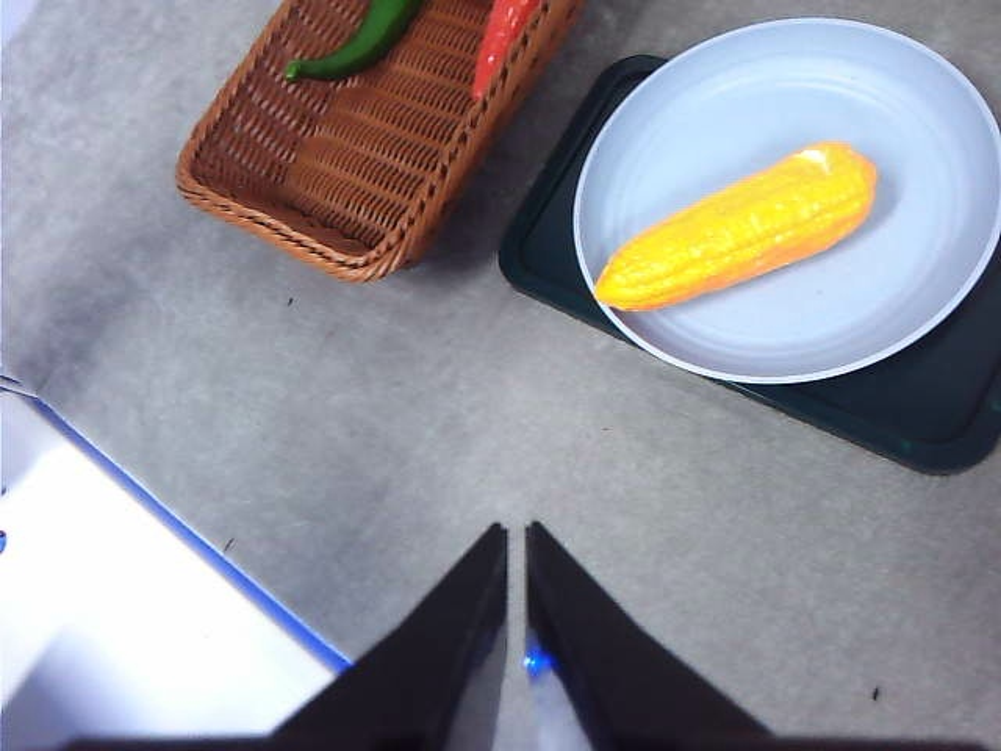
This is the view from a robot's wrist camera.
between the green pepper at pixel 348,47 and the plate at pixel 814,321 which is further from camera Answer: green pepper
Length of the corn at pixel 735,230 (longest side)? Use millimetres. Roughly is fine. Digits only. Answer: 136
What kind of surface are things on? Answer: A mottled grey surface
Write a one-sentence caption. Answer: A gripper hovers near a yellow corn cob on a pale plate and a woven basket holding red and green peppers.
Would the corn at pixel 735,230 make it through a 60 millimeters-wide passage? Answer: Yes.
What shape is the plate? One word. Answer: Round
